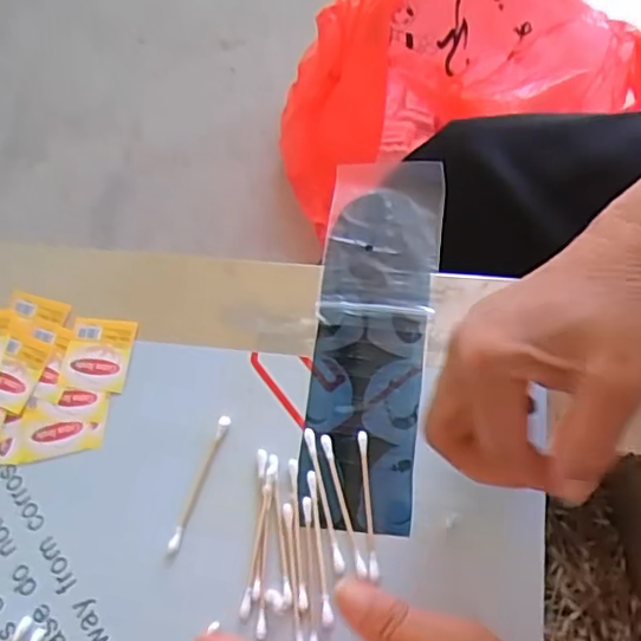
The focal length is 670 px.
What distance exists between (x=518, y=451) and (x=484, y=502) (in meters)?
0.060

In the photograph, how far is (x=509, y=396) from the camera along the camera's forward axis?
0.865ft

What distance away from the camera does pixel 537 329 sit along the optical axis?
256mm

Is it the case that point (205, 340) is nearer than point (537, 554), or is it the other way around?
point (537, 554)

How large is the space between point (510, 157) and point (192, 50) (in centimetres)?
84.8

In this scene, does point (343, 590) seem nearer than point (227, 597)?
Yes

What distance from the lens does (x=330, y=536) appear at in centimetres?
33.5

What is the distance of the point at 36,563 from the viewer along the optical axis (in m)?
0.348

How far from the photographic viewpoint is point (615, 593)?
26.38 inches

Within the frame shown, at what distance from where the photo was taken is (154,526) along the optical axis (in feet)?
1.137

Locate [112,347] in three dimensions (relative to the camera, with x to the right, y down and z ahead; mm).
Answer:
(-121, 16, 389)

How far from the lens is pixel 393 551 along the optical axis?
32.9 cm

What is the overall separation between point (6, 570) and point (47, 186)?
2.525 feet

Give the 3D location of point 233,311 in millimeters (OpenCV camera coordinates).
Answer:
(-51, -5, 390)

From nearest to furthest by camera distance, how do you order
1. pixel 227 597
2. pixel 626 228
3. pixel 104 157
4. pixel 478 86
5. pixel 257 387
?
1. pixel 626 228
2. pixel 227 597
3. pixel 257 387
4. pixel 478 86
5. pixel 104 157

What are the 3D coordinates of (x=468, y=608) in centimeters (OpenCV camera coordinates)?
(6.9, 13.4, 31.0)

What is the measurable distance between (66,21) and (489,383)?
108.8 cm

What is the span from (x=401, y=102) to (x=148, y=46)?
44.6cm

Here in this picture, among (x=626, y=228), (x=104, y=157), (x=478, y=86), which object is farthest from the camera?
(x=104, y=157)

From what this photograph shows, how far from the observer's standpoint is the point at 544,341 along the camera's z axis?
0.830 ft

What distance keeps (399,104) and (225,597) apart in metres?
0.766

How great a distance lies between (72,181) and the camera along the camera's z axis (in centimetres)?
100.2
